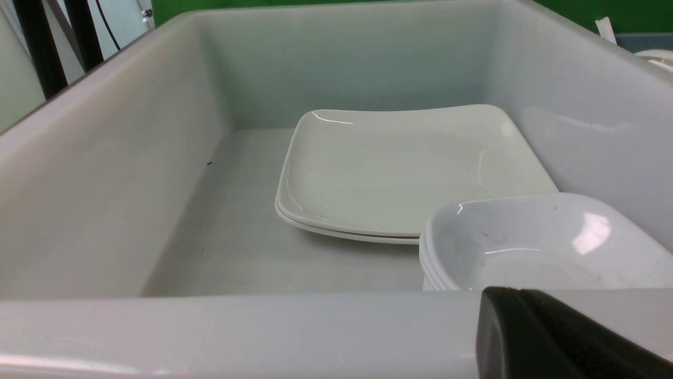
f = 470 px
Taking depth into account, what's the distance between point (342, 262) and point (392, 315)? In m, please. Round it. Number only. 0.23
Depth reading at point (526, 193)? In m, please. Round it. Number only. 0.41
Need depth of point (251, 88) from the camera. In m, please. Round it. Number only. 0.59
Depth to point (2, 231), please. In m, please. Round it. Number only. 0.23
